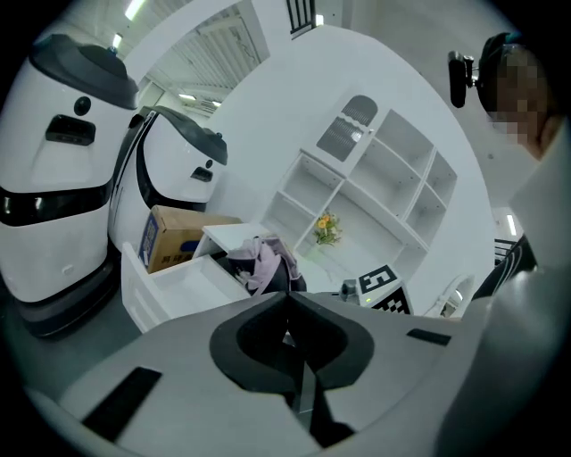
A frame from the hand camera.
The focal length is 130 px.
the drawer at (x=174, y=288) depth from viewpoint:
34.3 cm
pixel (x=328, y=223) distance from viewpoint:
76.4 cm
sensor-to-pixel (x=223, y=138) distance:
106.9 cm
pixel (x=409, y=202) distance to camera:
64.1 cm
